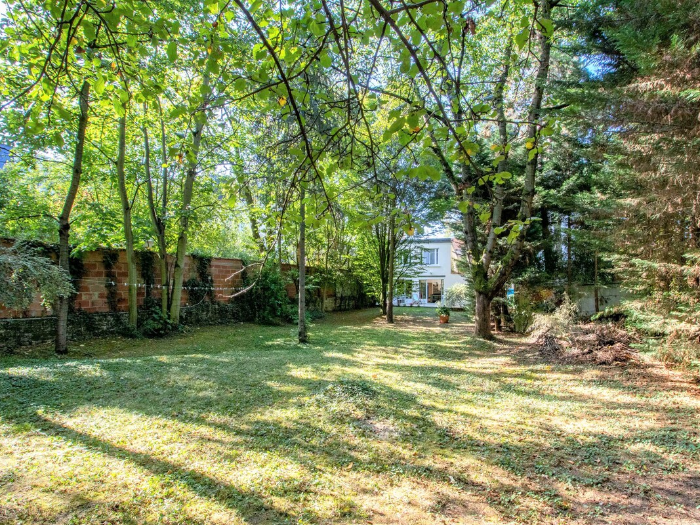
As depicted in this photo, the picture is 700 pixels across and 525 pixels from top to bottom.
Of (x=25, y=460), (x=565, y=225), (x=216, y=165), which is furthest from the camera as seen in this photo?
(x=565, y=225)

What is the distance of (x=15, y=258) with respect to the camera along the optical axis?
14.8 feet

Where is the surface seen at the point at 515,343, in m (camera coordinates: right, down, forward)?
(3.44, 1.69, 7.57)

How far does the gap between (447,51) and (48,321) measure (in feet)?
24.2

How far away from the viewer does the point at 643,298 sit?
5438 mm

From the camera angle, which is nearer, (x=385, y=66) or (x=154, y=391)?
(x=154, y=391)

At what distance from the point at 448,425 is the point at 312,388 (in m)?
1.54

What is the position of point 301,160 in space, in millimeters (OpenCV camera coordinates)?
(-290, -602, 2106)

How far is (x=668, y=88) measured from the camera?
12.7 ft

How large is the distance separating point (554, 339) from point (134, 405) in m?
6.61

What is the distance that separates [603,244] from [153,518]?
6.96 metres

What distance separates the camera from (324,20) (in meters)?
1.90

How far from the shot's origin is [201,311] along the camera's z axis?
9.41m

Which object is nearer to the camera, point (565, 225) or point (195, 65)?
point (195, 65)

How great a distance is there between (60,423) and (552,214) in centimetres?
1041

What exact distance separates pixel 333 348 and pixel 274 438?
4057 mm

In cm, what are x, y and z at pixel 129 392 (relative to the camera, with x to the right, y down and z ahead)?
(-235, 139, 374)

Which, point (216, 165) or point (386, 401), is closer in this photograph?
point (386, 401)

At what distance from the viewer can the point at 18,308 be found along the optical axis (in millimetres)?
4543

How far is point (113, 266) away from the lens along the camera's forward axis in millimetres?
7343

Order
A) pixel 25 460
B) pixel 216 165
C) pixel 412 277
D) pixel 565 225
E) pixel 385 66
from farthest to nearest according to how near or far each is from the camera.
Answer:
pixel 412 277 → pixel 565 225 → pixel 216 165 → pixel 385 66 → pixel 25 460

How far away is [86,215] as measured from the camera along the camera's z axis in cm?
711

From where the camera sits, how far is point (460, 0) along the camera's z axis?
174cm
